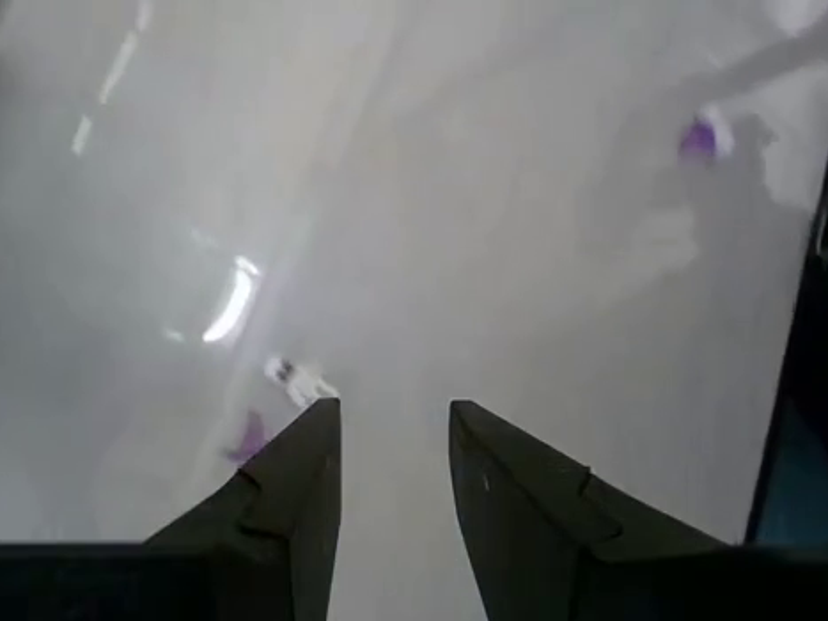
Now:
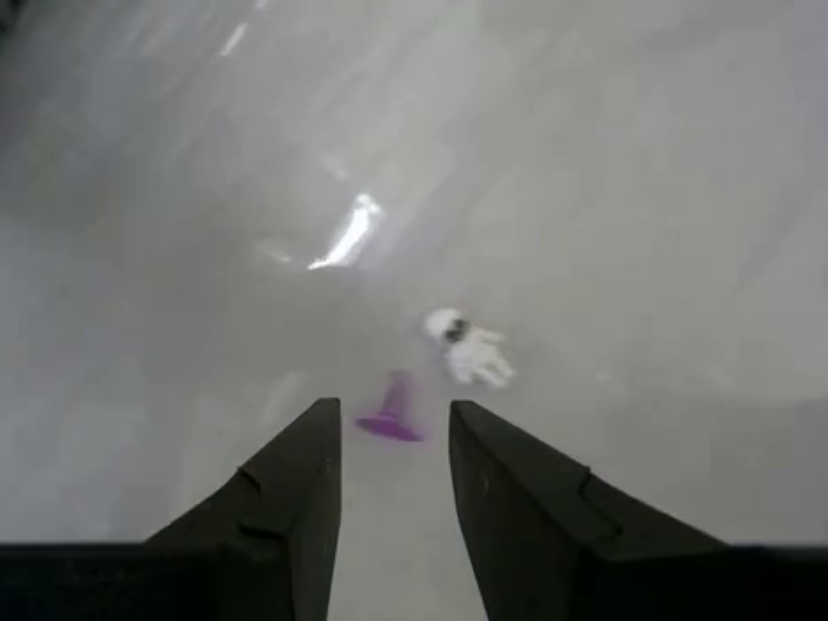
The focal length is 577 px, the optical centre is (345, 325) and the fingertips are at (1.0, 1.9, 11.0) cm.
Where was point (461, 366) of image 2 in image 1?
[301, 396]
